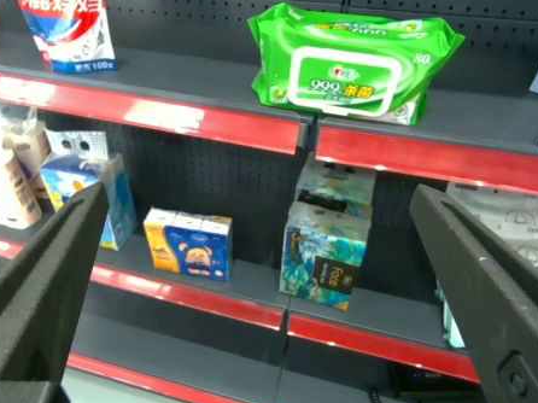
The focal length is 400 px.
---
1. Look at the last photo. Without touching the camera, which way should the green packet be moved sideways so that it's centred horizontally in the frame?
Left
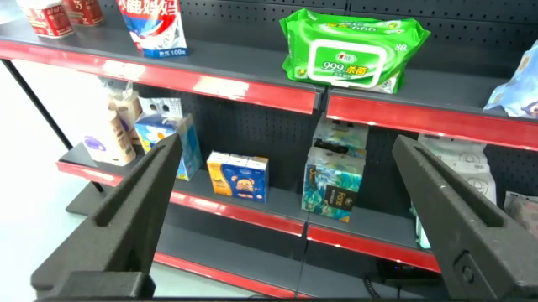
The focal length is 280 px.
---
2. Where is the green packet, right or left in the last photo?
Right
